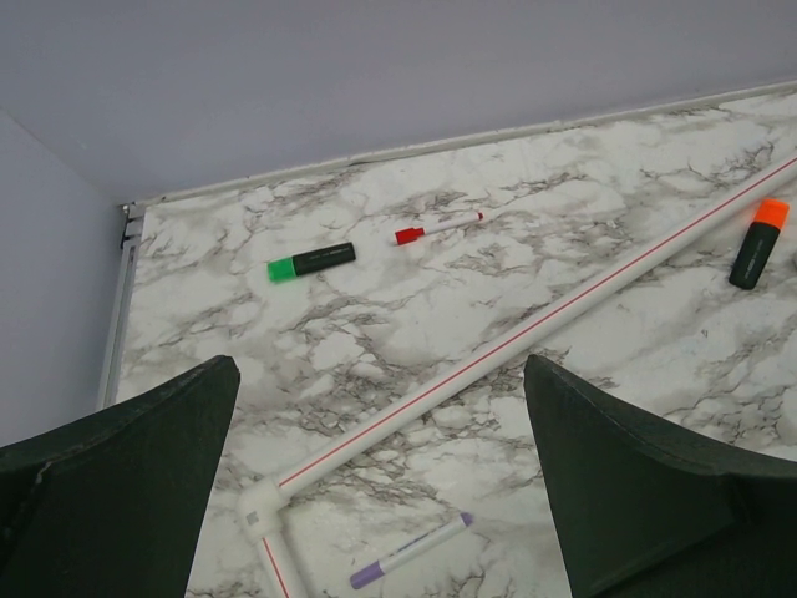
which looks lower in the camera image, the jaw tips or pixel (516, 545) Pixel (516, 545) is lower in the camera image.
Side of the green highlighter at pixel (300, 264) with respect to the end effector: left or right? Left!
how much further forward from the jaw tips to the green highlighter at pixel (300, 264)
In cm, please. 32.4 cm.
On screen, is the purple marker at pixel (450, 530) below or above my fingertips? The purple marker at pixel (450, 530) appears below the fingertips in the photo.
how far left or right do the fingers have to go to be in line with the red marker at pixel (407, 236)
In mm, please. Something like 13 mm to the right.
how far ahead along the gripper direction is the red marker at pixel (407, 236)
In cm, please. Looks like 34.8 cm.
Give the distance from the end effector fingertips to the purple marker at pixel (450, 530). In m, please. Close to 0.353 m.
